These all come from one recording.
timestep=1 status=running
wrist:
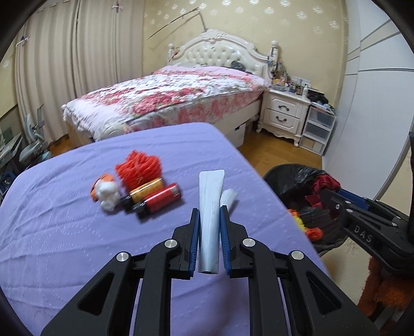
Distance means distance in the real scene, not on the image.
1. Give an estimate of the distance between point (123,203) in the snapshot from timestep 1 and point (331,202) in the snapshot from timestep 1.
Approximately 261mm.
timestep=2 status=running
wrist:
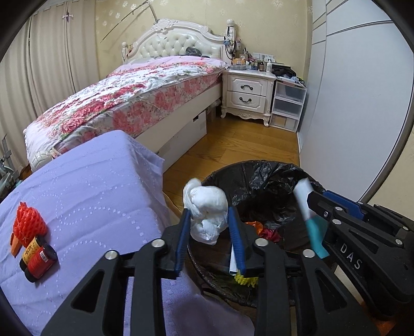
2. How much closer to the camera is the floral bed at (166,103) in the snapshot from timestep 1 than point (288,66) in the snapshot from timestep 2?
592mm.
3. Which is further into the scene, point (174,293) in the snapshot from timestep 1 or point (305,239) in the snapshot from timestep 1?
Point (305,239) in the snapshot from timestep 1.
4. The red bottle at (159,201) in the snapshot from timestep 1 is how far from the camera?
Approximately 202mm.
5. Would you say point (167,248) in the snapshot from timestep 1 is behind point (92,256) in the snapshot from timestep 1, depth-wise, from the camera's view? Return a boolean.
False
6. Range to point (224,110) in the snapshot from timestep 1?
Approximately 1037mm.
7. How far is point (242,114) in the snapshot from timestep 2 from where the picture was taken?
Approximately 1588mm.
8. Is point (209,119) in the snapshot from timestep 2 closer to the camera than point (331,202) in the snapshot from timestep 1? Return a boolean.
False
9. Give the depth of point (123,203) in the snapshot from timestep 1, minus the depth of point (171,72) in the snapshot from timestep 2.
-696mm.
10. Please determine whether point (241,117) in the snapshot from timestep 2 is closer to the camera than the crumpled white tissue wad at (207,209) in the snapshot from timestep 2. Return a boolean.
False
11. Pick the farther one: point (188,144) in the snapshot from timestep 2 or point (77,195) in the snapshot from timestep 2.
Point (188,144) in the snapshot from timestep 2.
